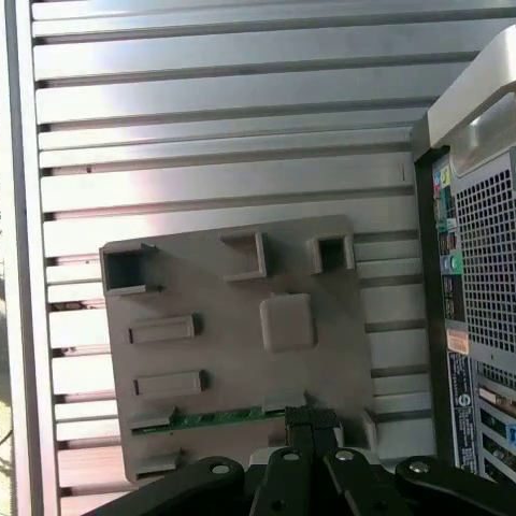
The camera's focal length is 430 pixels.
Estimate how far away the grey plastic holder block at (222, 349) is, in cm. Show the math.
True span ~ 21.6 cm
Edges: (113, 362), (365, 333)
Span in the image = sqrt((365 - 113)**2 + (362 - 333)**2) = 254 px
Distance from the camera = focal length * true span / span in the image = 430 * 21.6 / 254 = 36.6 cm
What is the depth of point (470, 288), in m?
0.31
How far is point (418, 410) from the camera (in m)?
0.37
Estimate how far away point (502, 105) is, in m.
0.26
